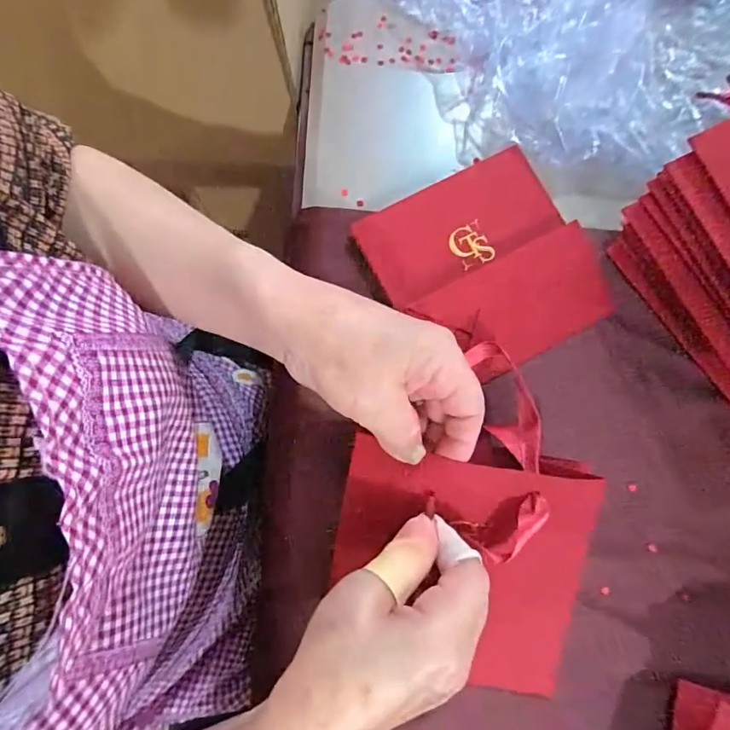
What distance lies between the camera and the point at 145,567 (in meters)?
0.255

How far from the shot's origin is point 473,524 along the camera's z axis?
265mm

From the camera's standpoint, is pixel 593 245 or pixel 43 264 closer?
pixel 43 264

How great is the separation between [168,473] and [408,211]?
229 mm

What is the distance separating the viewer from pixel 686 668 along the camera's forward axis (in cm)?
28.6

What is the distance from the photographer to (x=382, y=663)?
0.204m

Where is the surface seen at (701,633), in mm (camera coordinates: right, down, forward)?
(205, 163, 292)

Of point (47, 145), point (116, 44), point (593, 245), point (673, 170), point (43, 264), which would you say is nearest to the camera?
point (43, 264)

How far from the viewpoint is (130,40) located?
1.308ft

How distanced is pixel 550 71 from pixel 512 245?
0.412ft

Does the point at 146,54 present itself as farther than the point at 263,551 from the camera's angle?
Yes

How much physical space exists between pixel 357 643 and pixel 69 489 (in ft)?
0.437

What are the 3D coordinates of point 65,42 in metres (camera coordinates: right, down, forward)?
(-0.249, -0.268, 0.398)

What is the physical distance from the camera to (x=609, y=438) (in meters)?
0.324

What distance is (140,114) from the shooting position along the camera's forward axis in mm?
450

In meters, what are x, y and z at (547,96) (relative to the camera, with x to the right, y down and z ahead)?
(0.130, -0.191, 0.341)

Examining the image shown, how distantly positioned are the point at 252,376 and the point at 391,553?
0.260 meters

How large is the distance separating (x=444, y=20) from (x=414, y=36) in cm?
2.6

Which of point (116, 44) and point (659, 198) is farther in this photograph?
point (116, 44)

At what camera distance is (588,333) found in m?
0.333

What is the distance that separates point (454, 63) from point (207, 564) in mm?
430

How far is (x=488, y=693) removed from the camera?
28.5 cm

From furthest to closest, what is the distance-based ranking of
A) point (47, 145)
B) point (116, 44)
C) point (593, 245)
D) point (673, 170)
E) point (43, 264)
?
point (116, 44), point (593, 245), point (673, 170), point (47, 145), point (43, 264)
